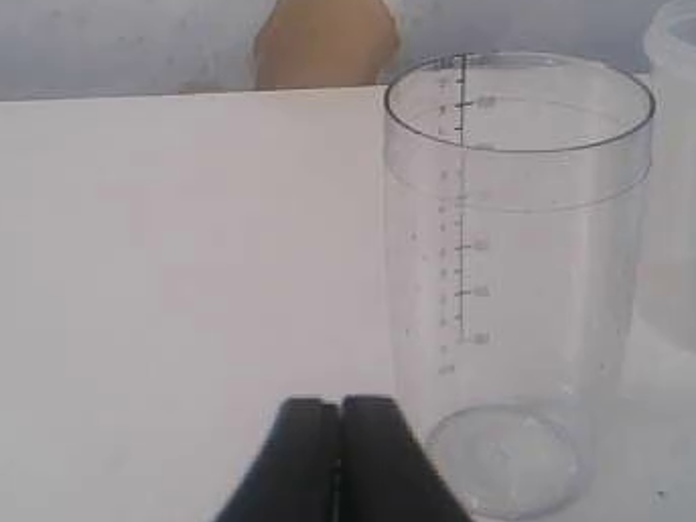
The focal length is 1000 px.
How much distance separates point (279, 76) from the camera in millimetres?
730

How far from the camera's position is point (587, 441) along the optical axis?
0.381m

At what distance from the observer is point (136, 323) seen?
1.491 feet

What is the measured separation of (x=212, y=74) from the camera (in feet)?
2.380

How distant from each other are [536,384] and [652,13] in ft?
1.533

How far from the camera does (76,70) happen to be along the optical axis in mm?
717

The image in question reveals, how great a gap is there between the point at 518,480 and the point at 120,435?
0.496 ft

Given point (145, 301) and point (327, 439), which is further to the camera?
point (145, 301)

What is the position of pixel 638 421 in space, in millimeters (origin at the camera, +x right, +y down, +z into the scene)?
(113, 62, 402)

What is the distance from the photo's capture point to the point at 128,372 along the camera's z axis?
424 millimetres

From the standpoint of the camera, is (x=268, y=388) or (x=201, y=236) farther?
(x=201, y=236)

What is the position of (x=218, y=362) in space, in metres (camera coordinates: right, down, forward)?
(-0.056, 0.043, 0.432)

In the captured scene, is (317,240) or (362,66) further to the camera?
(362,66)

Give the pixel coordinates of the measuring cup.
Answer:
(518, 277)

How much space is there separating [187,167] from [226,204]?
0.055 metres

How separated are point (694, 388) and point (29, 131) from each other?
1.425ft

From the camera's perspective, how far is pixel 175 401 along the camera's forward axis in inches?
16.12

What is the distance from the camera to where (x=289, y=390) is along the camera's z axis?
0.415 m
